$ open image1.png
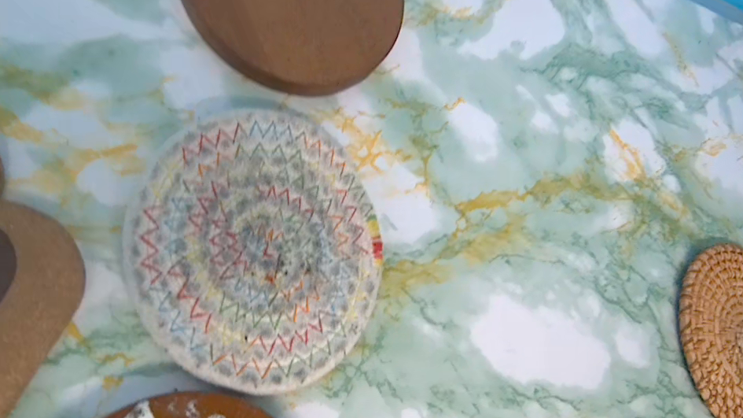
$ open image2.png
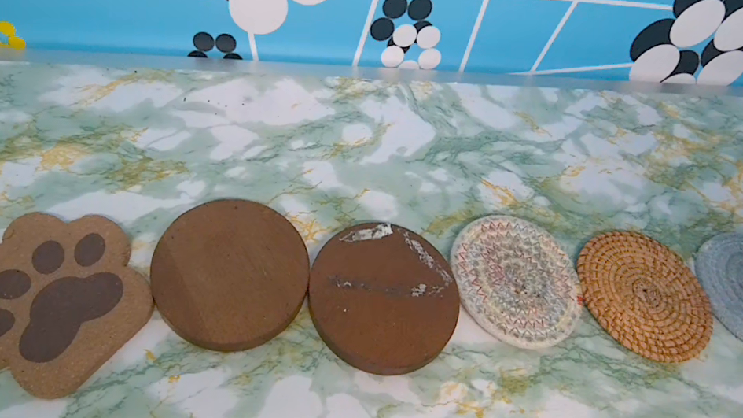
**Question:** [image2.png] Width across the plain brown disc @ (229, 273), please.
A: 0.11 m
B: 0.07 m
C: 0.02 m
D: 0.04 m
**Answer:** A

